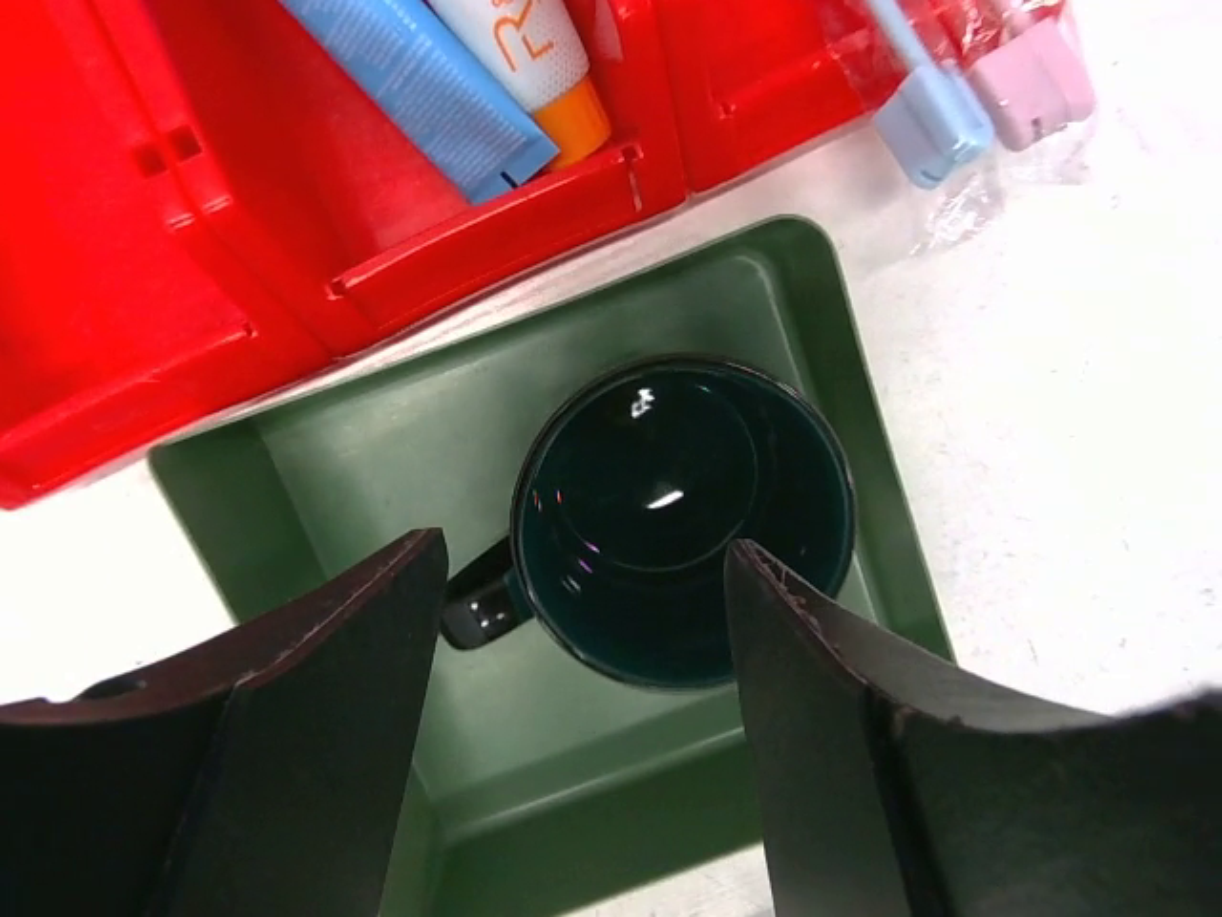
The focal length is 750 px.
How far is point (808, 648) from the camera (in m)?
0.088
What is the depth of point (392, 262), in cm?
21.6
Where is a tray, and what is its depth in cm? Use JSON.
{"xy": [566, 788], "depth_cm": 29.5}
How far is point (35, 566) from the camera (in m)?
0.275
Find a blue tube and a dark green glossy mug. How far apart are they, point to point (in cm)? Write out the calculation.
Blue tube: pixel (392, 46), depth ≈ 20.7 cm
Dark green glossy mug: pixel (680, 457), depth ≈ 25.9 cm
Gap across the image ≈ 14.2 cm
Depth gap = 25.9 - 20.7 = 5.2 cm
Distance = √(gap across the image² + depth gap²) = √(14.2² + 5.2²) = 15.1 cm
